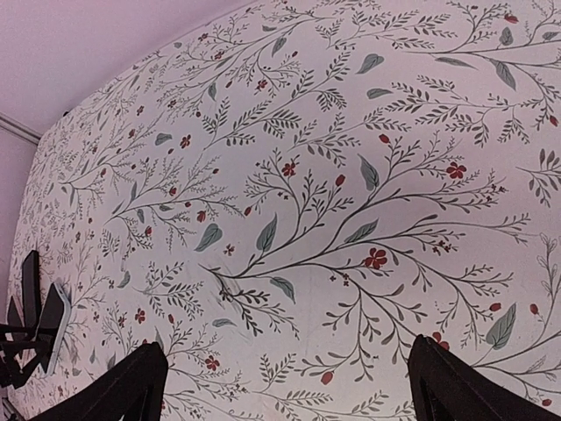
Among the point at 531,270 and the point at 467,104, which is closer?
the point at 531,270

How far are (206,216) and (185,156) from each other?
3.30 inches

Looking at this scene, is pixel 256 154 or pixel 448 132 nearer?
pixel 448 132

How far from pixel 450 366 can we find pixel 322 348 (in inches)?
5.73

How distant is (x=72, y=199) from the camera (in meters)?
0.418

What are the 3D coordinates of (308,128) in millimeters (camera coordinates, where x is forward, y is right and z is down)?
(261, 24, -72)

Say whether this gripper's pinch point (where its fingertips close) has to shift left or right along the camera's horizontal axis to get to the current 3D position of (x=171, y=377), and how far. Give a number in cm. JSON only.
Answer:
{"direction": "left", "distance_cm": 10.8}

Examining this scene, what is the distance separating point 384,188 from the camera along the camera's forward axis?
21.7 centimetres

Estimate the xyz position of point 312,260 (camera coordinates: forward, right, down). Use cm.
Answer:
(22.4, 2.3, 3.9)

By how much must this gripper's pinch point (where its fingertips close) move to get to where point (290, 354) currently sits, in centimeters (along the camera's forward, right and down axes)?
(11.4, 0.5, 5.8)

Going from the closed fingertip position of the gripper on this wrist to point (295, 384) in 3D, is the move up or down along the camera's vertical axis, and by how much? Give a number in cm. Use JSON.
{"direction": "down", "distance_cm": 8.0}

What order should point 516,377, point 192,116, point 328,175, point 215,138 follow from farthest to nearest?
point 192,116
point 215,138
point 328,175
point 516,377

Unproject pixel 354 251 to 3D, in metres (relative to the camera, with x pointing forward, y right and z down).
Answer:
(0.213, 0.053, 0.031)

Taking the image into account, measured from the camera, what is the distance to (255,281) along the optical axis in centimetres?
23.8

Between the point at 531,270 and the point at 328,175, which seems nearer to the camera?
the point at 531,270

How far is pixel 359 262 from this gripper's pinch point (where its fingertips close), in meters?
0.128

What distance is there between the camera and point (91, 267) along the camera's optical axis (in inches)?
13.44

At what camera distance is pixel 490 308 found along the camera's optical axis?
16.0 centimetres

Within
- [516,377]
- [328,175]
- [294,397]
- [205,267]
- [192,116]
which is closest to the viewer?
[516,377]

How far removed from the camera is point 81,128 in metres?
0.491

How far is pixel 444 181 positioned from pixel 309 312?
14.0 cm

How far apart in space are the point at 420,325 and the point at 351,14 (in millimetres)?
320

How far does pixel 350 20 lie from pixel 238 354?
353 millimetres

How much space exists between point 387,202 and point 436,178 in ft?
0.139

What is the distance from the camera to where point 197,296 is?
25.7 centimetres

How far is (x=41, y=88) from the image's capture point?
49.5 centimetres

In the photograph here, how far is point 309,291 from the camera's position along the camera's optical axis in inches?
8.57
